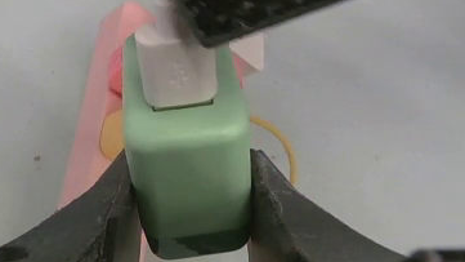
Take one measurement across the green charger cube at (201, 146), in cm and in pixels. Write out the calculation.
True size ≈ 2.7 cm
Edges: (125, 149), (249, 145)
Size in pixels = √((249 − 125)² + (149 − 145)²) = 124 px
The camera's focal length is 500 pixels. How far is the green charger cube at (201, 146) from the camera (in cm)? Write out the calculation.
Distance from the camera = focal length × true size / size in pixels = 500 × 2.7 / 124 = 10.9 cm
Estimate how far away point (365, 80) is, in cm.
34.1
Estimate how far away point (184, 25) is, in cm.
10.1
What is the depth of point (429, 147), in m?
0.317
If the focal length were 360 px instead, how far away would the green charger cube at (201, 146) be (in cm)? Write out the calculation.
Distance from the camera = focal length × true size / size in pixels = 360 × 2.7 / 124 = 7.8 cm
